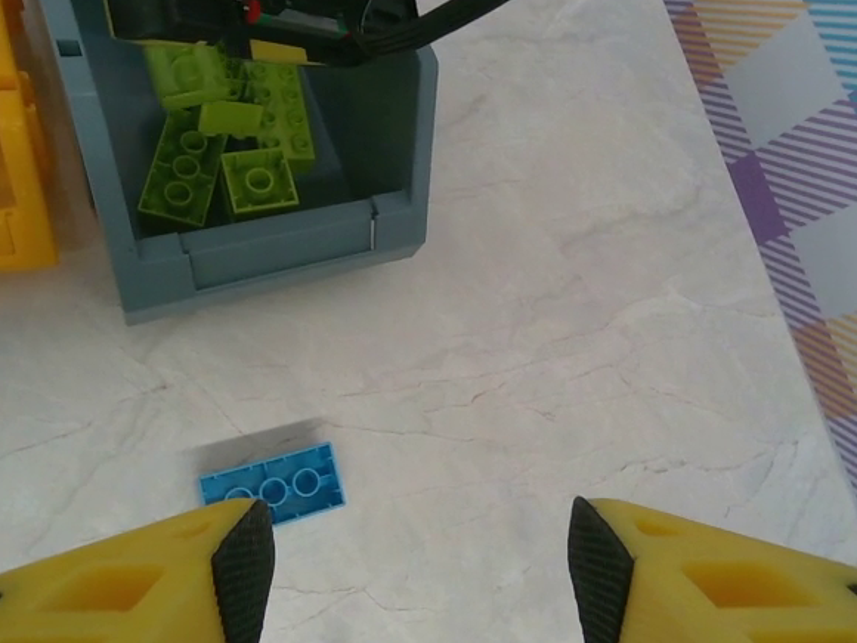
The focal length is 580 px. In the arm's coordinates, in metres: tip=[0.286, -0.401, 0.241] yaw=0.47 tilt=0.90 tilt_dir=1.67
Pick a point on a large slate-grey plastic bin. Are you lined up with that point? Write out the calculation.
Large slate-grey plastic bin: at (278, 250)
Going straight down, the gripper lands at: (233, 534)
Gap right in the image ~ 0.001 m
Gap up in the image ~ 0.125 m
Image right, in the arm's axes = (cos(yaw), sin(yaw)) = (cos(0.47), sin(0.47)) = (0.892, 0.453)
Image up, in the arm's axes = (-sin(yaw), cos(yaw)) = (-0.453, 0.892)
Move = gap right * image right + gap up * image up = 0.001 * (0.892, 0.453) + 0.125 * (-0.453, 0.892) = (-0.056, 0.112) m
Goal = tip + move = (0.286, -0.401) + (-0.056, 0.112) = (0.230, -0.289) m
Length of the move = sqrt((-0.056)**2 + 0.112**2) = 0.125 m
Lined up (within 0.02 m)? 0.125 >= 0.02, so no
